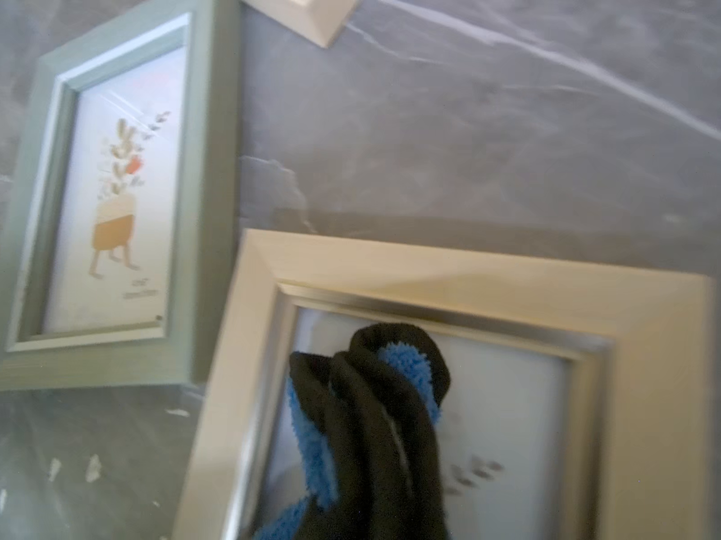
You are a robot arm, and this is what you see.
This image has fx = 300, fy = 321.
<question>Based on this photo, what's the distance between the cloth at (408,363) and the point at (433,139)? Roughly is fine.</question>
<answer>roughly 84 mm</answer>
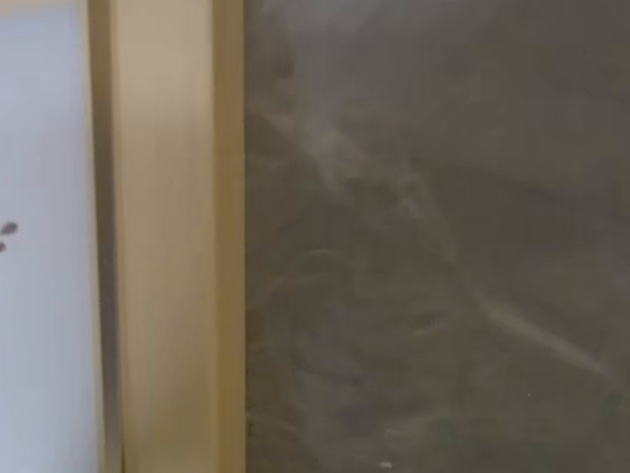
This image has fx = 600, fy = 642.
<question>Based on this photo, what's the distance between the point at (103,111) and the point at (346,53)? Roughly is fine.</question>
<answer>roughly 43 mm</answer>
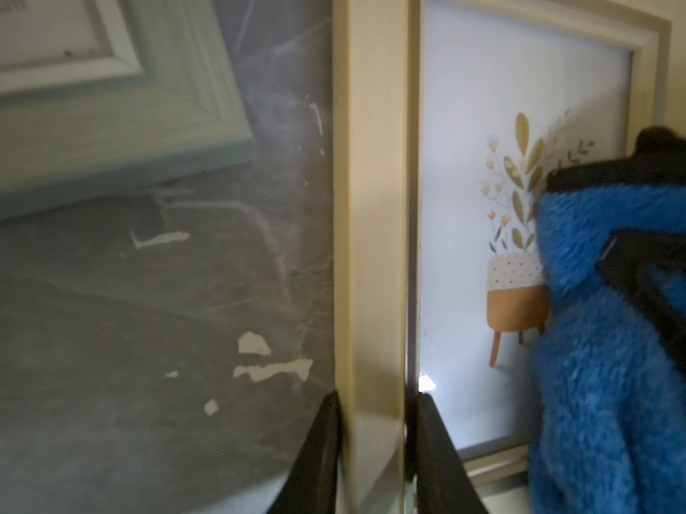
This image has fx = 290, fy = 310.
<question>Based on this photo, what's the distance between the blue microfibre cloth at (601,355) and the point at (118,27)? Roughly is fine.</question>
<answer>roughly 146 mm</answer>
